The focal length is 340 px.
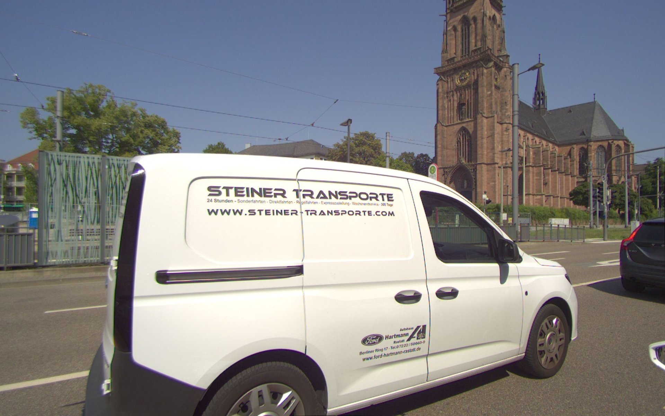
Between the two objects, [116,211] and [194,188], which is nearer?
[116,211]

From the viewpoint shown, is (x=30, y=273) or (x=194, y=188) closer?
(x=194, y=188)

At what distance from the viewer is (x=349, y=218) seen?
7.18ft

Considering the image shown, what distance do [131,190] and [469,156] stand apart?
75.3 meters

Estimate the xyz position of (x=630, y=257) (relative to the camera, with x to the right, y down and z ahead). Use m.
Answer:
(5.46, 0.84, 6.30)

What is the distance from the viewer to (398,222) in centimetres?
234

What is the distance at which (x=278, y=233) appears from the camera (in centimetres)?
189

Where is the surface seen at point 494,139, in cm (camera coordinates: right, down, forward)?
(3142, -1351, 6730)

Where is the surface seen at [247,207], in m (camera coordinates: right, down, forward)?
(-0.49, -0.02, 1.90)

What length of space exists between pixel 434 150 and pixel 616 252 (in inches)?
2886

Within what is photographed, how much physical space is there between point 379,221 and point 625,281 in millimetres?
7015

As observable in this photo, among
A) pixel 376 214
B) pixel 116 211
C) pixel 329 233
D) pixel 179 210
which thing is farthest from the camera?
pixel 376 214

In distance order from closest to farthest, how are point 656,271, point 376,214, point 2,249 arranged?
point 376,214, point 656,271, point 2,249

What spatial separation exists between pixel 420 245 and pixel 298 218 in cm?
93

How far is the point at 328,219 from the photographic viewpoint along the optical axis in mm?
2113

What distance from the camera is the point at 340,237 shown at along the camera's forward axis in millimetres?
2131

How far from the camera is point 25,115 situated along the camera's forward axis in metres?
46.8

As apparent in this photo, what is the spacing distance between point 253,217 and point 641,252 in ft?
24.3

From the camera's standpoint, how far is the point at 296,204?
2.04 m

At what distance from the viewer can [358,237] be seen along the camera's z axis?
218 cm

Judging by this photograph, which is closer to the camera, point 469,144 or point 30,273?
point 30,273

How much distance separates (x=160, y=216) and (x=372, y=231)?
1.25 m

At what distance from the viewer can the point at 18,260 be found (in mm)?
7843
